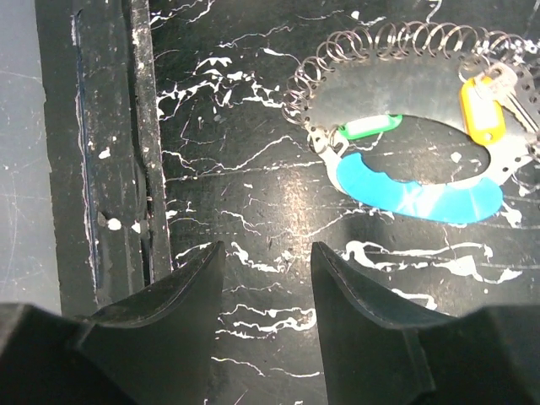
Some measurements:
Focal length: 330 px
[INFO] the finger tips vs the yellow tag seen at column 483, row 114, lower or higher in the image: lower
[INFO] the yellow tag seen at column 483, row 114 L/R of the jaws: right
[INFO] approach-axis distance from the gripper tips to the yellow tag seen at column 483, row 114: 11.4 centimeters
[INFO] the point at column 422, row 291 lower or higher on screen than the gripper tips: lower
